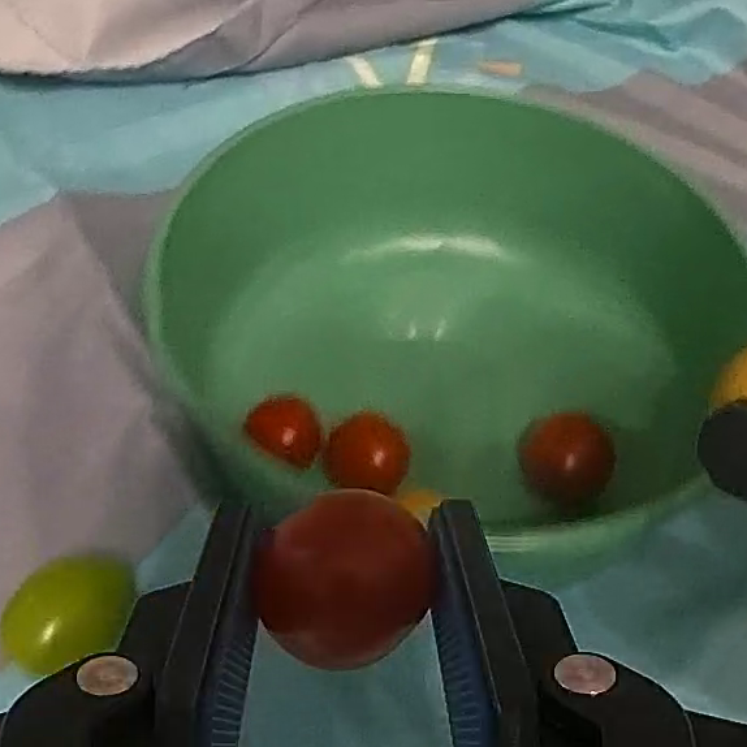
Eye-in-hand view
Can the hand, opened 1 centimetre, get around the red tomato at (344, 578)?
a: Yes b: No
b
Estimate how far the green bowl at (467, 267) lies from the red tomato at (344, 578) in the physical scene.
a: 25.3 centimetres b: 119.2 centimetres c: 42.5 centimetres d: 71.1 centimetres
a
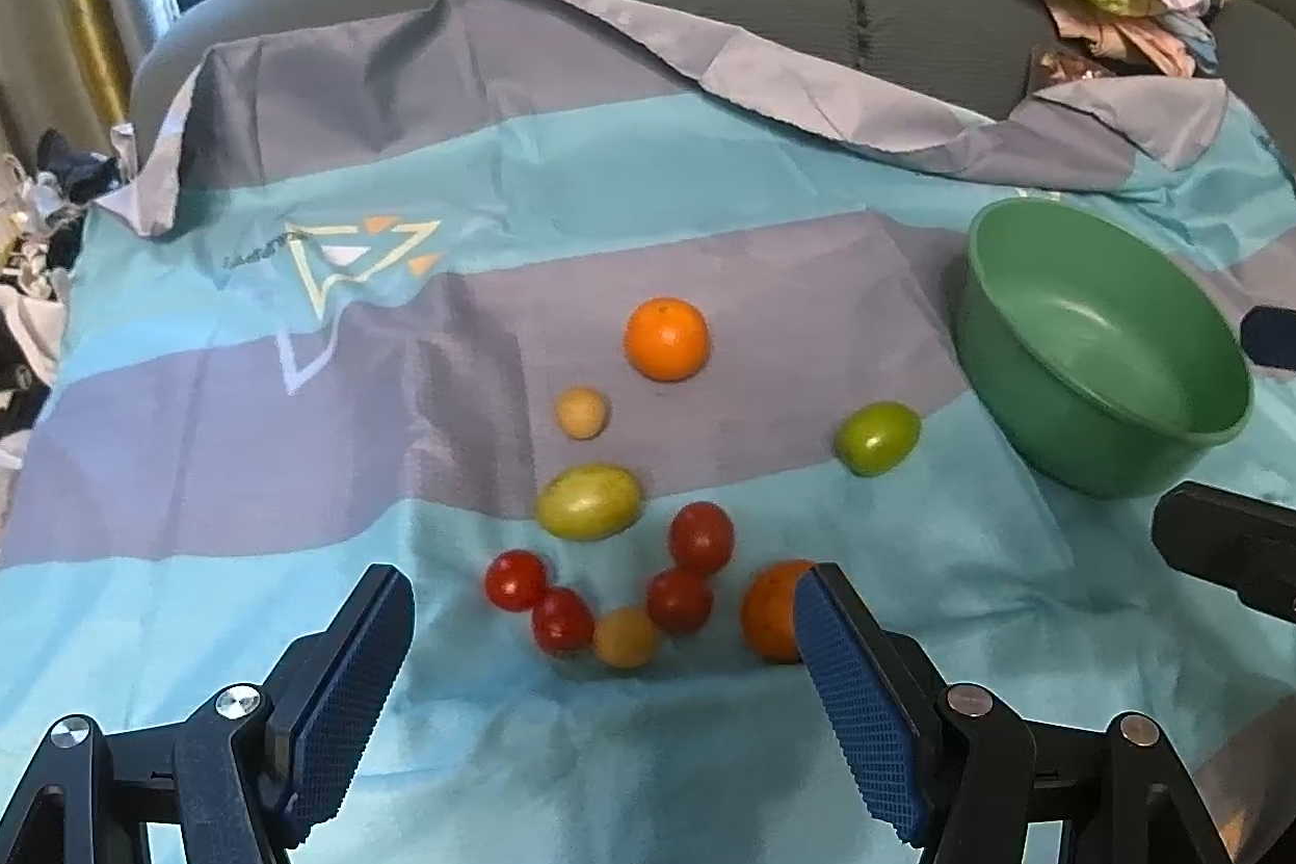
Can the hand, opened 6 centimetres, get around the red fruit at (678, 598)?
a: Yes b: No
a
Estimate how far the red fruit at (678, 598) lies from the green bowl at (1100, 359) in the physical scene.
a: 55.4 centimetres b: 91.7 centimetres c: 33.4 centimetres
c
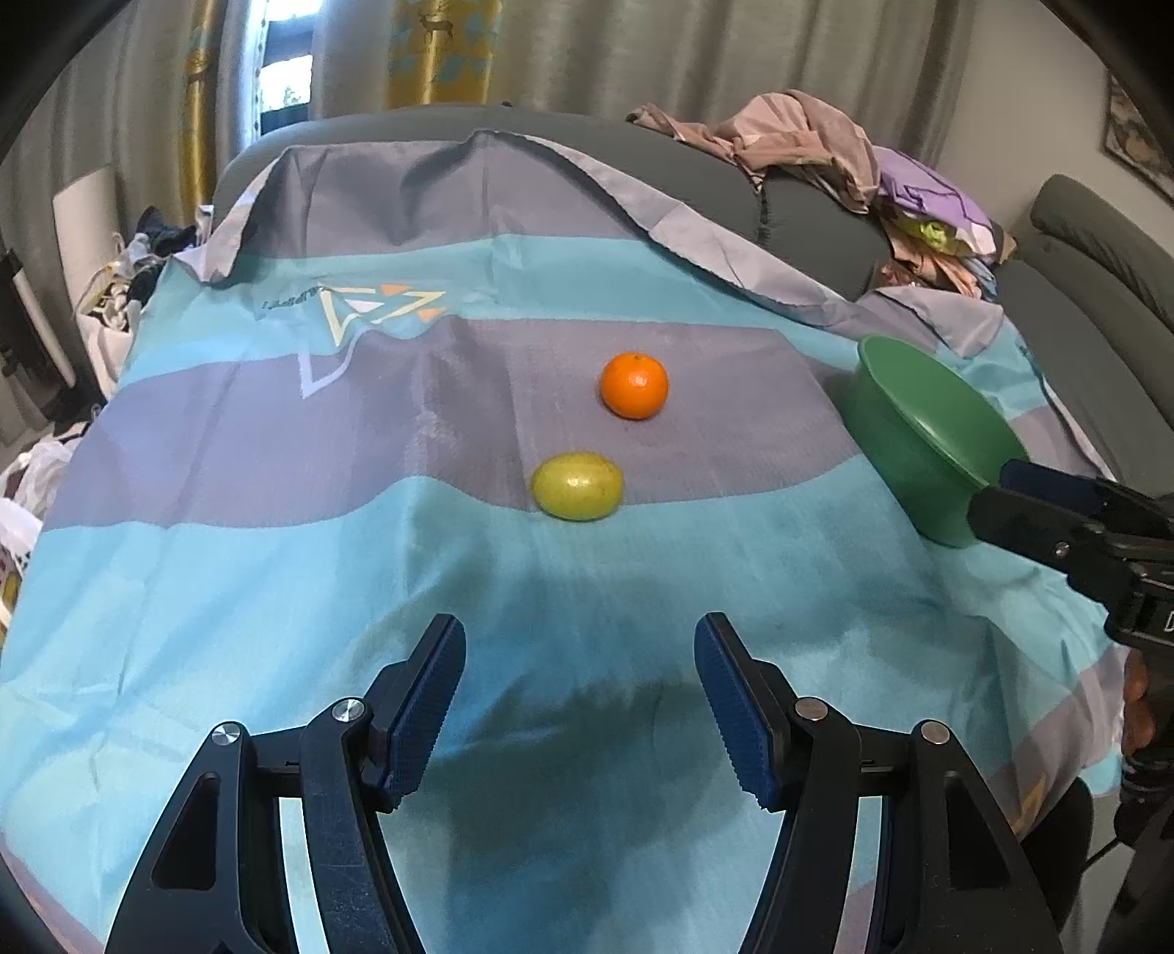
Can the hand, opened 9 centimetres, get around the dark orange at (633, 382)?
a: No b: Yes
b
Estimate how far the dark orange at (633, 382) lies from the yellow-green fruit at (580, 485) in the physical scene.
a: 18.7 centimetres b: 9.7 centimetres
b
